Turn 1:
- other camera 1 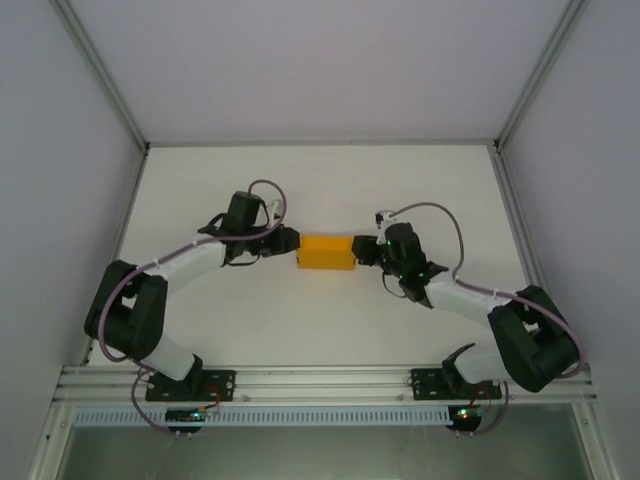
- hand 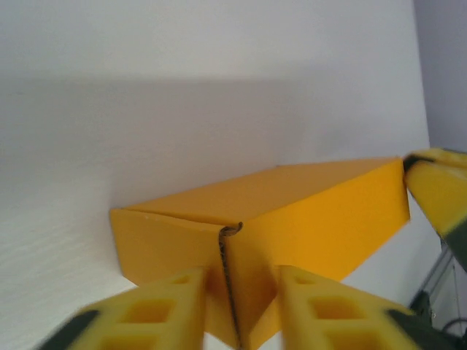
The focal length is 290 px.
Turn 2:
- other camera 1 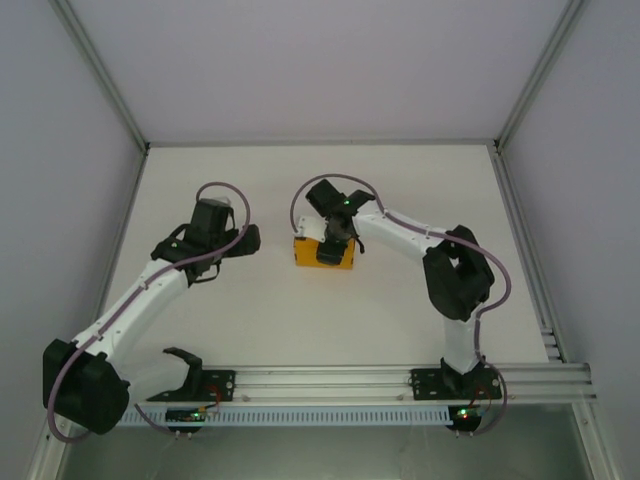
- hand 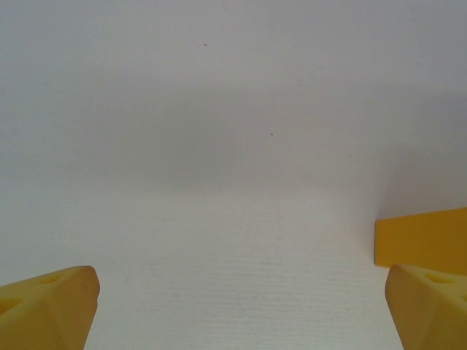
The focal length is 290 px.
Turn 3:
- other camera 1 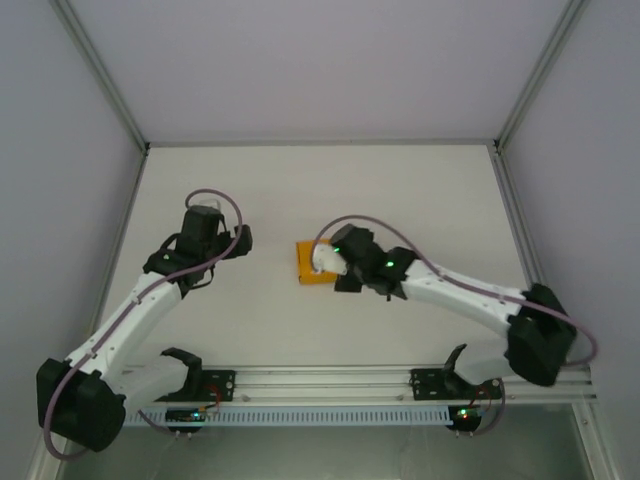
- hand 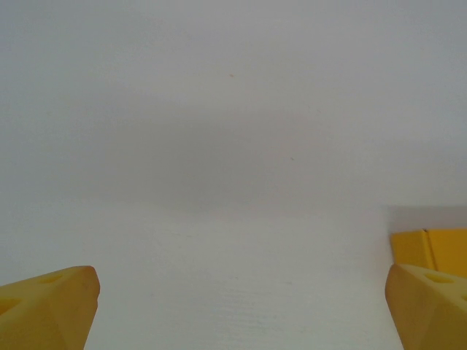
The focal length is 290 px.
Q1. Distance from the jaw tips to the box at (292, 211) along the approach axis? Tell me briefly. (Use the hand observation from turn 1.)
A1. Around 2.1 centimetres to go.

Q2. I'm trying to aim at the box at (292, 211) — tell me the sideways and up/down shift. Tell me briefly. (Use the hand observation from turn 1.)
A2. You'd go 2.0 centimetres to the right and 1.3 centimetres up.

